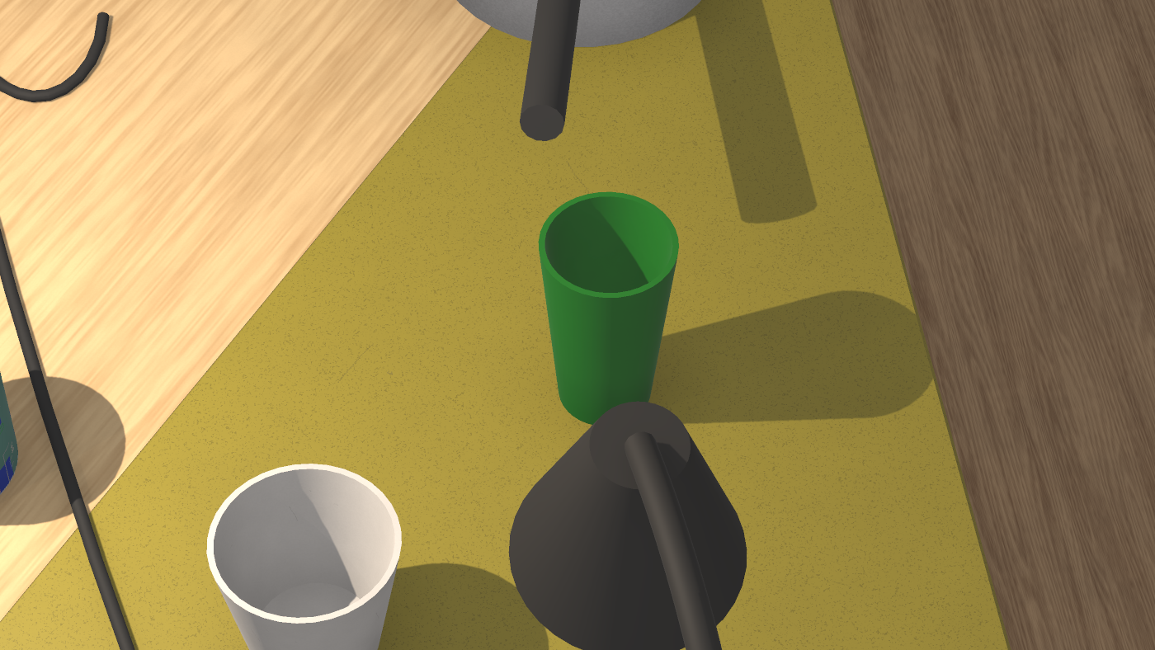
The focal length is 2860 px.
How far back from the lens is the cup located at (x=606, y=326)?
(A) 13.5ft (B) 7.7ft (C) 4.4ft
C
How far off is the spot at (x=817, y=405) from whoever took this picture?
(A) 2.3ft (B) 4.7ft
B
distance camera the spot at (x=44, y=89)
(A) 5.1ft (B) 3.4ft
A
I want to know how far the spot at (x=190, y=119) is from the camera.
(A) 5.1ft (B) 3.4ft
A
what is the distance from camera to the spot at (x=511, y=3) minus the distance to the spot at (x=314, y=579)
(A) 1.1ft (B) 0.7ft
B
